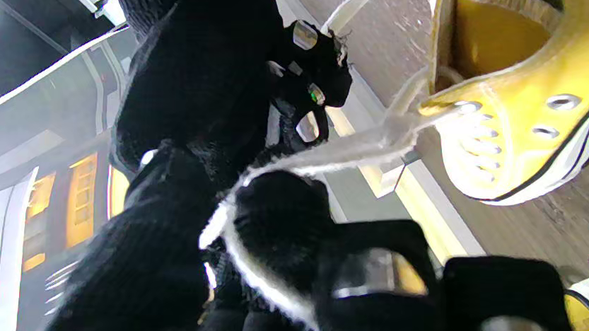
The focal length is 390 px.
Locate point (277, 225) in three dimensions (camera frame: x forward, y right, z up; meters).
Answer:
(0.075, -0.003, -0.012)

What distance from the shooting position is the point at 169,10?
14.9cm

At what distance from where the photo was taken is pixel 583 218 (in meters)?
0.218

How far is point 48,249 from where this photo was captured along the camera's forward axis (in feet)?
2.435

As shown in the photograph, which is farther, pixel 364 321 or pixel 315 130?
pixel 315 130

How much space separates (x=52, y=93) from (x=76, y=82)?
0.075 meters

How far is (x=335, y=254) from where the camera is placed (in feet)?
0.212

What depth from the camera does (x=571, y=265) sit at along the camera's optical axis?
0.263m

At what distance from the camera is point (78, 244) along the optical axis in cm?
72.3

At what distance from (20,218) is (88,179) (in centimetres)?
16.7

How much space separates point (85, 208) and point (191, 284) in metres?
0.797

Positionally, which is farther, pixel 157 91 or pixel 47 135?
pixel 47 135

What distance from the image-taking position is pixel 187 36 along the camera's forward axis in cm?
14.9

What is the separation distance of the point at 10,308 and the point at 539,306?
34.53 inches

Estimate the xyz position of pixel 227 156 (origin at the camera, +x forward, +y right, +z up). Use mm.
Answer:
(170, -29, 4)

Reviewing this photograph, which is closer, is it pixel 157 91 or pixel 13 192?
pixel 157 91

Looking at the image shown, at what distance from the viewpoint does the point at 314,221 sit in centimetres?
7.6

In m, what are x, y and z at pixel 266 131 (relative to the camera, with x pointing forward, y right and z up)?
(0.181, -0.013, 0.016)

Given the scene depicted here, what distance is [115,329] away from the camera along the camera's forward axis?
0.058 m

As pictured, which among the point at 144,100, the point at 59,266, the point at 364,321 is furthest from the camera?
the point at 59,266

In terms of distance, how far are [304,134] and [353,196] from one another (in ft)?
1.433

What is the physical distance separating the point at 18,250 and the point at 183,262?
885 mm

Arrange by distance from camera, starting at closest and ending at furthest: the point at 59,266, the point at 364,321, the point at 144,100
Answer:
the point at 364,321, the point at 144,100, the point at 59,266
